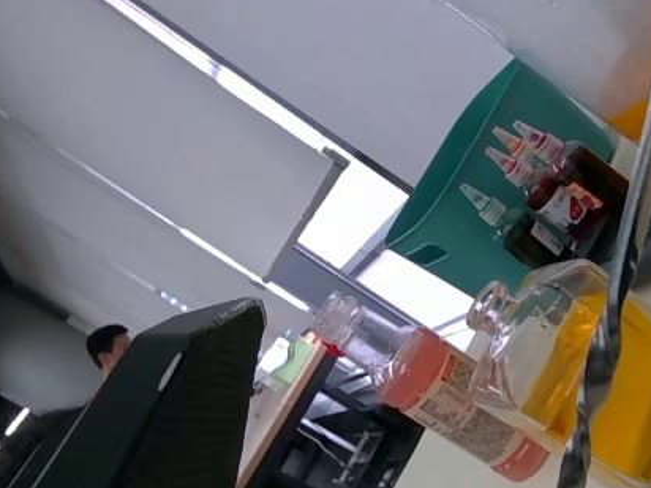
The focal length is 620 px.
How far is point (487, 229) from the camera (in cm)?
60.4
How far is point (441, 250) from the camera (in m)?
0.66
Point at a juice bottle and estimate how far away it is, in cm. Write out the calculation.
Position in the image: (419, 376)
Edges: (318, 312), (547, 452)
Size in pixels = √((547 - 318)² + (452 - 312)²) = 268 px
Physical size ≈ 19.1 cm
Distance = focal length × physical size / size in pixels = 620 × 19.1 / 268 = 44.2 cm
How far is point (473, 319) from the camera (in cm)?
33.5
